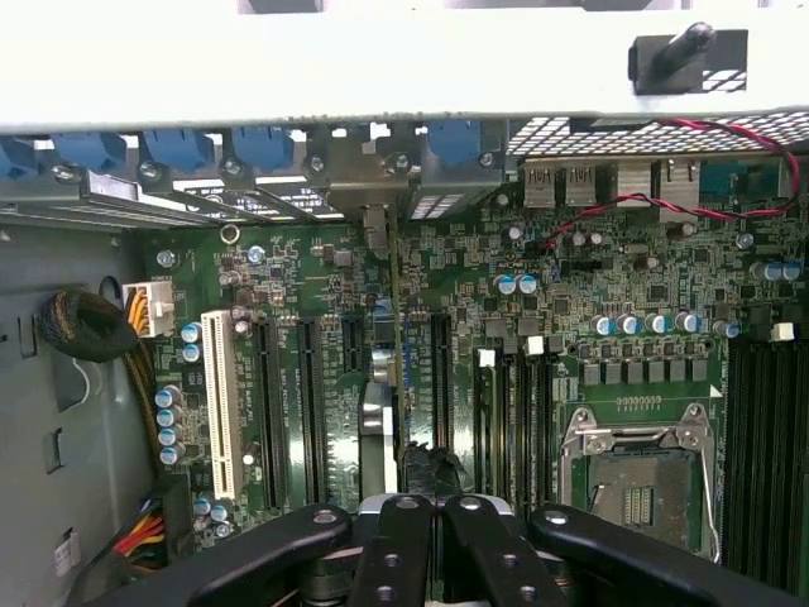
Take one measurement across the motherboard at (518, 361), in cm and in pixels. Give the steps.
Real span ≈ 27.3 cm
Edge pixels: (156, 353), (728, 366)
Span in pixels = √((728 - 156)² + (366 - 353)²) = 572 px
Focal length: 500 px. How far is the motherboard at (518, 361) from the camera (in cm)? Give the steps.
Distance from the camera = focal length · real span / span in pixels = 500 · 27.3 / 572 = 23.9 cm
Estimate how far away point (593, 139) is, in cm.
16.6
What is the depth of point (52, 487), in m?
0.175
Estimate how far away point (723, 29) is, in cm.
8.0
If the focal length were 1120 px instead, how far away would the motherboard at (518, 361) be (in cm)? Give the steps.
Distance from the camera = focal length · real span / span in pixels = 1120 · 27.3 / 572 = 53.5 cm
